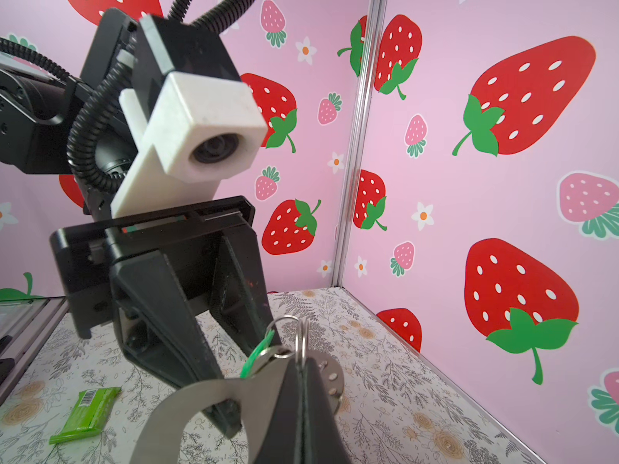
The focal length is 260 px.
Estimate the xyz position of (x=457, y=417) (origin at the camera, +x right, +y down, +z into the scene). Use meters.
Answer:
(0.250, 0.293, 0.453)

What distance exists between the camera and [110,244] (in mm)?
115

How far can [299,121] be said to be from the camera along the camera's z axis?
0.757 metres

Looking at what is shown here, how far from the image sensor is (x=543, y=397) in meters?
0.425

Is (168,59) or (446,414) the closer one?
(168,59)

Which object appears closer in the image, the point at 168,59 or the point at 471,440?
the point at 168,59

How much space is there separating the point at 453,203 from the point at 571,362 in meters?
0.301

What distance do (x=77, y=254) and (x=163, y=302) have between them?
4.5 cm

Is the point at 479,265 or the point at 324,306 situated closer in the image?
the point at 479,265

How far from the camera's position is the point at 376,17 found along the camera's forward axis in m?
0.756

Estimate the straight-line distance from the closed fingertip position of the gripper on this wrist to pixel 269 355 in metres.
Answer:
0.027

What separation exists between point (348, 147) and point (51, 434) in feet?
2.794

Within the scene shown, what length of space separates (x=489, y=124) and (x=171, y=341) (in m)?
0.613

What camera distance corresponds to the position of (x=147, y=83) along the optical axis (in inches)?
3.19

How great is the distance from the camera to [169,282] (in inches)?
4.56

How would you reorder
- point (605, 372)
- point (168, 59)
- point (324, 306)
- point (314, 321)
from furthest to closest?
point (324, 306) → point (314, 321) → point (605, 372) → point (168, 59)

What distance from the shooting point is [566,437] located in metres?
0.401

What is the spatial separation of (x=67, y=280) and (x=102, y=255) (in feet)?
0.058

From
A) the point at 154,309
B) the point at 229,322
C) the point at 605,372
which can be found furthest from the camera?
the point at 605,372

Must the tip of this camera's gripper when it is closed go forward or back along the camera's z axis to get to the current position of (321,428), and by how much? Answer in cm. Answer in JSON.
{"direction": "back", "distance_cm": 3.0}

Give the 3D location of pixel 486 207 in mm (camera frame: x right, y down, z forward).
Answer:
(339, -44, 509)

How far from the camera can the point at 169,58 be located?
0.243 ft

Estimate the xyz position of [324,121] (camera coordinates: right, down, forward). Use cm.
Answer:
(4.2, -31.8, 78.8)

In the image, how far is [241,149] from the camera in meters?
0.108

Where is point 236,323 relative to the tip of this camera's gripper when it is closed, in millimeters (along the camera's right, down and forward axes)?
(-41, 3, 61)

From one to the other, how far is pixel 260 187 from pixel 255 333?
64.5 centimetres

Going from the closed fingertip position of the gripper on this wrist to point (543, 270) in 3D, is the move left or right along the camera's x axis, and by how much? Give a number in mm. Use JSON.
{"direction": "right", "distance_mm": 379}
